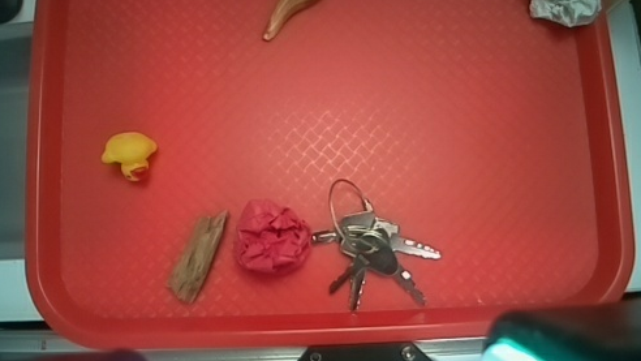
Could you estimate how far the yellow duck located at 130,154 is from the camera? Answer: Roughly 27.9 cm.
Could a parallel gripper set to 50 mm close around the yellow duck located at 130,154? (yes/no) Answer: yes
